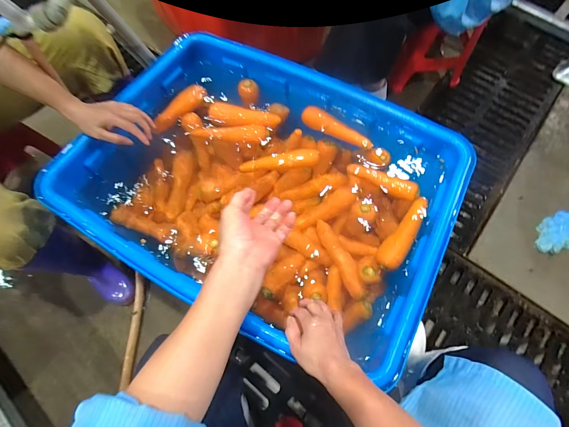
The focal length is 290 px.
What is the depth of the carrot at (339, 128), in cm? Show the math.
Opposite edges: (303, 109), (370, 149)
Actual size ≈ 18.1 cm
Size in pixels = √((370 − 303)² + (149 − 109)²) = 78 px
Distance = focal length × actual size ÷ size in pixels = 290 × 18.1 ÷ 78 = 67.3 cm
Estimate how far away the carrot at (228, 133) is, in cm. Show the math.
Opposite edges: (189, 134), (268, 134)
Actual size ≈ 18.3 cm
Size in pixels = 268 − 189 = 79 px
Distance = focal length × actual size ÷ size in pixels = 290 × 18.3 ÷ 79 = 67.2 cm
